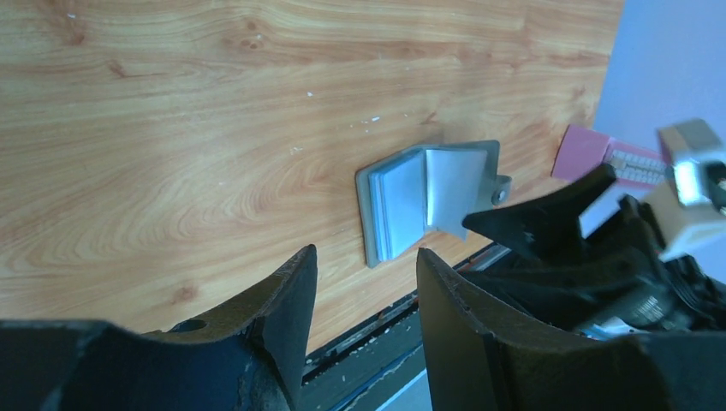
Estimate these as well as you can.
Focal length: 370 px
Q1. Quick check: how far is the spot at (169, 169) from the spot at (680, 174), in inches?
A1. 11.7 in

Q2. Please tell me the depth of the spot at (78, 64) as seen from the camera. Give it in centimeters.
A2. 17.3 cm

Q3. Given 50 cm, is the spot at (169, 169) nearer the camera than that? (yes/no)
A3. yes

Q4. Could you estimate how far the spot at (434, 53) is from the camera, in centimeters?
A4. 33.9 cm

